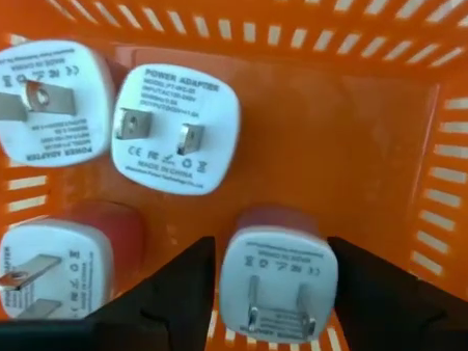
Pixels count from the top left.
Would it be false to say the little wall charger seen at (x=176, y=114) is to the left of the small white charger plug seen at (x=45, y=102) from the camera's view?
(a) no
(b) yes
b
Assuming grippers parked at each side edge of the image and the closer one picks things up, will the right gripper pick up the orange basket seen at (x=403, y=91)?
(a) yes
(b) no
a
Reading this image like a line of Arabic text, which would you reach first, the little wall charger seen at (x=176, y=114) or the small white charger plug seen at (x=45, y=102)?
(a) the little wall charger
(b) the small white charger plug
a
